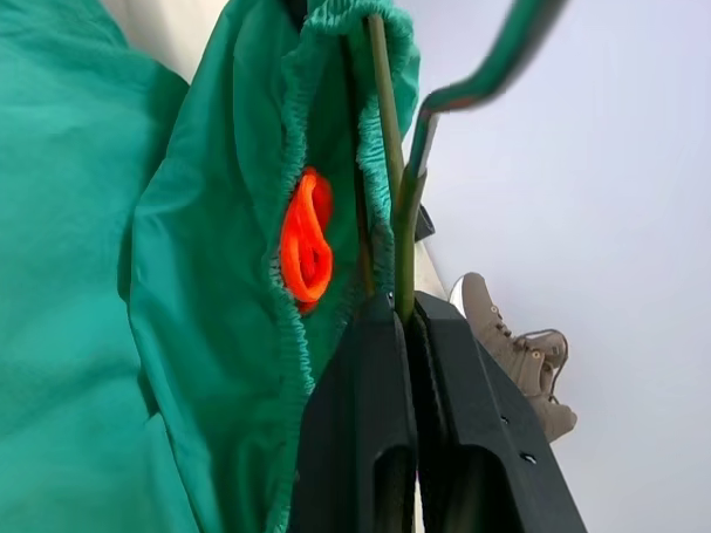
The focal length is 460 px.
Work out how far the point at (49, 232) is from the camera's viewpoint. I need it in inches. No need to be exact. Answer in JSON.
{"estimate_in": 7}

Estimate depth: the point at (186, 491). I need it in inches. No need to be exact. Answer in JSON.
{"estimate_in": 7}

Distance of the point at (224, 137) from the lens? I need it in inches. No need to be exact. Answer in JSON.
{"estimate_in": 8}

